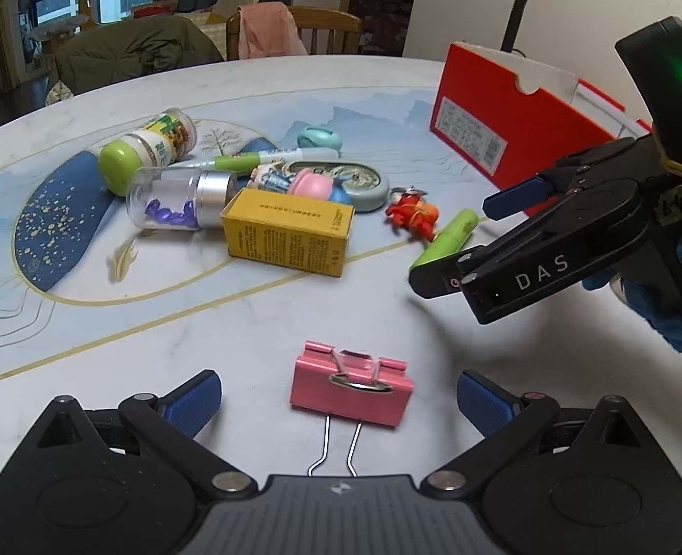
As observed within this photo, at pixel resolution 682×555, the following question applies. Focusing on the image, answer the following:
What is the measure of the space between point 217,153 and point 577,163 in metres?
0.281

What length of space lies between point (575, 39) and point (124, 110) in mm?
941

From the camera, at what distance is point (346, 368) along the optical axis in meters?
0.148

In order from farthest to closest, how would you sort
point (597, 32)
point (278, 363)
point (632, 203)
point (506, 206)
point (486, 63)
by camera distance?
point (597, 32) > point (486, 63) > point (506, 206) > point (278, 363) > point (632, 203)

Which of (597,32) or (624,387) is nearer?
(624,387)

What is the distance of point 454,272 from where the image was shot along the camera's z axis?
17.3 centimetres

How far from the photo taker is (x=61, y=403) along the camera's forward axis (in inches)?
2.93

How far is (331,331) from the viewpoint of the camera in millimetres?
191

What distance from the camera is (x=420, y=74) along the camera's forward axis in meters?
0.561

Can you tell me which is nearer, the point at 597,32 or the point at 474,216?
the point at 474,216

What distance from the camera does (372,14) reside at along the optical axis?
3.027 m

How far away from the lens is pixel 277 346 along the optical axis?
180mm

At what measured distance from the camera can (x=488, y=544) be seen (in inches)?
1.62

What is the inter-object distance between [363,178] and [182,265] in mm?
144

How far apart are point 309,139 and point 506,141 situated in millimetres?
176

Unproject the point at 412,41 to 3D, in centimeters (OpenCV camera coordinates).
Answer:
(24.9, -81.9, 106.9)

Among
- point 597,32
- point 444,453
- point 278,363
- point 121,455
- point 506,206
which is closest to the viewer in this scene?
point 121,455

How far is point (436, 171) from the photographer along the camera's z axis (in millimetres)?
320

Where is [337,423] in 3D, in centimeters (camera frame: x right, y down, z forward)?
(-0.1, 6.6, 15.7)

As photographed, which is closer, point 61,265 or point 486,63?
point 61,265

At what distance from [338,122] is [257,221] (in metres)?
0.220

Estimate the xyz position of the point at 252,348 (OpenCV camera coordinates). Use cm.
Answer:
(-4.4, 3.5, 17.8)

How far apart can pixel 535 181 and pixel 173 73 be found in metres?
0.515
